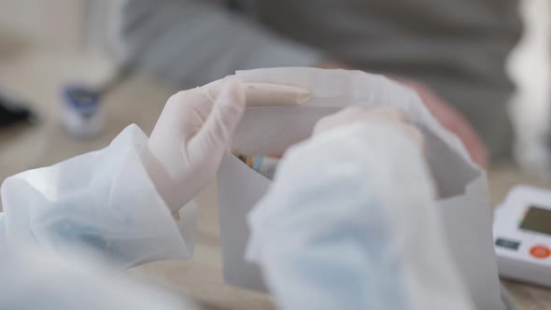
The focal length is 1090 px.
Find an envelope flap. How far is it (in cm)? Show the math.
Location: (336, 98)
Endpoints: (237, 74), (478, 169)
Size in the image = √((478 - 237)² + (169 - 74)²) = 259 px
Real size ≈ 19.5 cm
Depth = focal length · real size / size in the image = 1090 · 19.5 / 259 = 82.1 cm
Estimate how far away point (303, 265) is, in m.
0.68
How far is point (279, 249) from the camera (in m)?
0.69
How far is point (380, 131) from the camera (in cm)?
69.8
